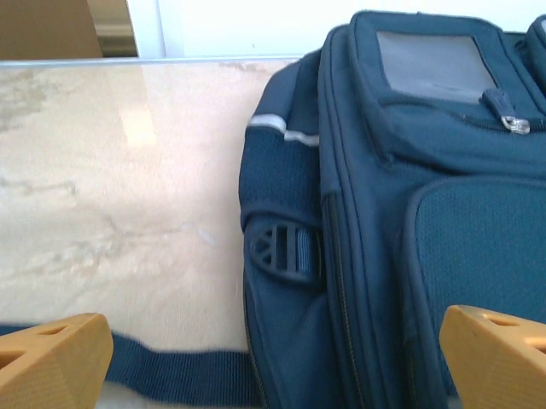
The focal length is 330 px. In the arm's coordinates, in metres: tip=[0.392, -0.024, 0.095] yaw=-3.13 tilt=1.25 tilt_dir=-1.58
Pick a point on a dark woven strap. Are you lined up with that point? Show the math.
Dark woven strap: at (179, 374)
Going straight down, the gripper lands at: (264, 374)
Offset right in the picture ≈ -0.038 m
Offset up in the picture ≈ 0.009 m
Picture right, in the arm's axes = (cos(yaw), sin(yaw)) = (cos(-3.13), sin(-3.13)) = (-1.000, -0.012)
Picture up, in the arm's axes = (-sin(yaw), cos(yaw)) = (0.012, -1.000)
Move = offset right * picture right + offset up * picture up = -0.038 * (-1.000, -0.012) + 0.009 * (0.012, -1.000) = (0.038, -0.009) m
Goal = tip + move = (0.392, -0.024) + (0.038, -0.009) = (0.430, -0.033) m
Length of the move = sqrt(0.038^2 + (-0.009)^2) = 0.039 m
Lined up (within 0.02 m)? 0.039 >= 0.02, so no
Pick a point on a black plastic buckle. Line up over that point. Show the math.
Black plastic buckle: at (280, 254)
Going straight down, the gripper lands at: (264, 374)
Offset right in the picture ≈ 0.007 m
Offset up in the picture ≈ 0.056 m
Picture right, in the arm's axes = (cos(yaw), sin(yaw)) = (cos(-3.13), sin(-3.13)) = (-1.000, -0.012)
Picture up, in the arm's axes = (-sin(yaw), cos(yaw)) = (0.012, -1.000)
Move = offset right * picture right + offset up * picture up = 0.007 * (-1.000, -0.012) + 0.056 * (0.012, -1.000) = (-0.006, -0.056) m
Goal = tip + move = (0.392, -0.024) + (-0.006, -0.056) = (0.386, -0.080) m
Length of the move = sqrt((-0.006)^2 + (-0.056)^2) = 0.056 m
Lined up before moving (within 0.02 m)? 0.056 >= 0.02, so no
